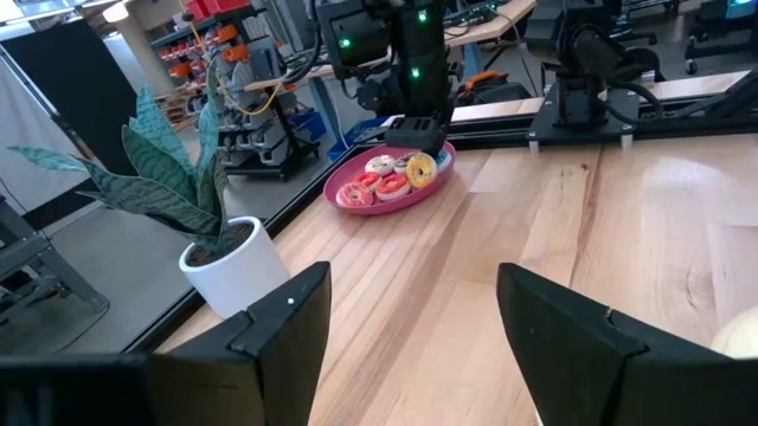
what side of the gripper is the yellow sprinkled donut at 422,165 on, horizontally speaking, in this image?
A) right
B) left
Answer: A
Are the fingertips left or right of the red donut at 353,194 from this viewpoint?
A) right
B) left
Answer: A
